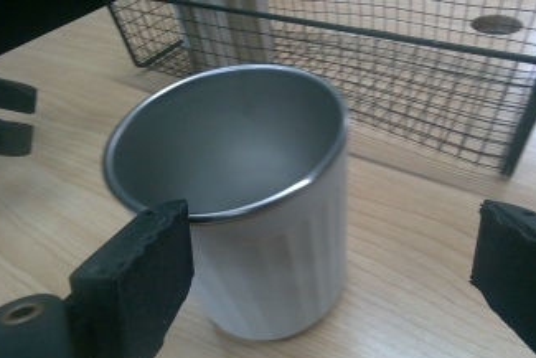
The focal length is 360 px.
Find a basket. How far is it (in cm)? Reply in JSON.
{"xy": [444, 68], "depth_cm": 32.4}
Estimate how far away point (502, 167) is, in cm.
23.1
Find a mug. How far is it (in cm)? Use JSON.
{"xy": [230, 144], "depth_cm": 17.4}
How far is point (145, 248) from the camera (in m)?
0.067
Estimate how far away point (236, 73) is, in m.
0.157
